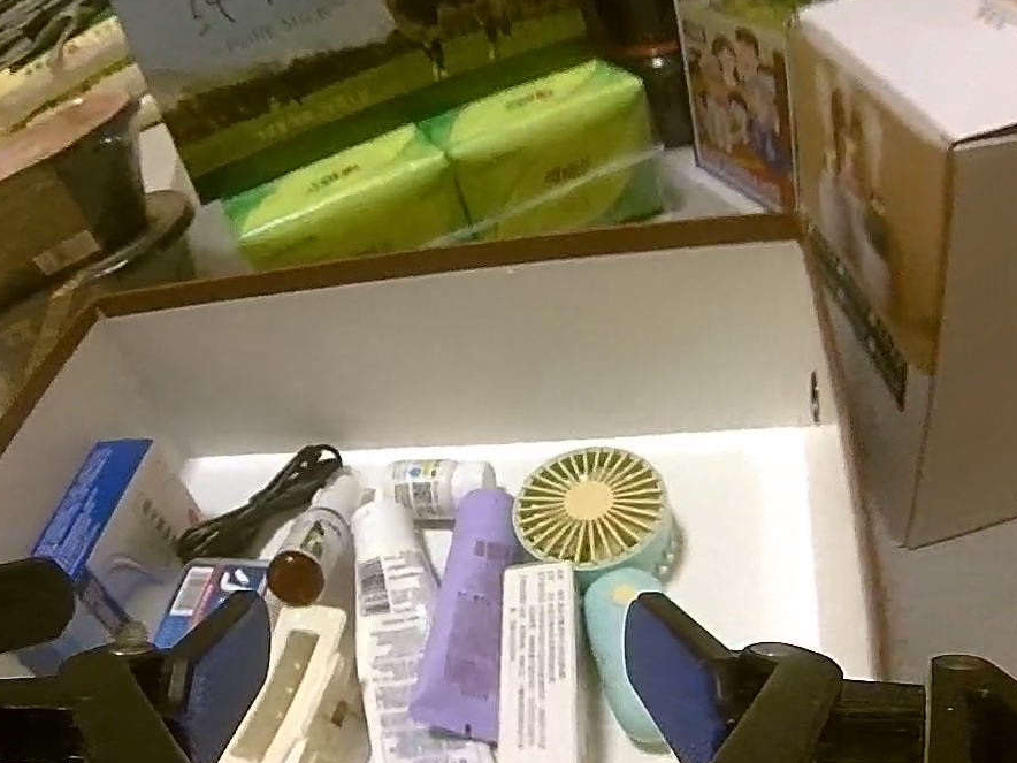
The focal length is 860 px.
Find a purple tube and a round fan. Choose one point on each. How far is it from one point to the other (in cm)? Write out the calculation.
Purple tube: at (459, 673), depth ≈ 30.9 cm
Round fan: at (594, 508), depth ≈ 33.7 cm
Gap in the image plane ≈ 8.0 cm
Depth gap = 33.7 - 30.9 = 2.8 cm
Straight-line distance = √(gap in the image plane² + depth gap²) = √(8.0² + 2.8²) = 8.5 cm
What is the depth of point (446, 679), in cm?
30.8
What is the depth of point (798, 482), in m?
0.356
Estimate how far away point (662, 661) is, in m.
0.117
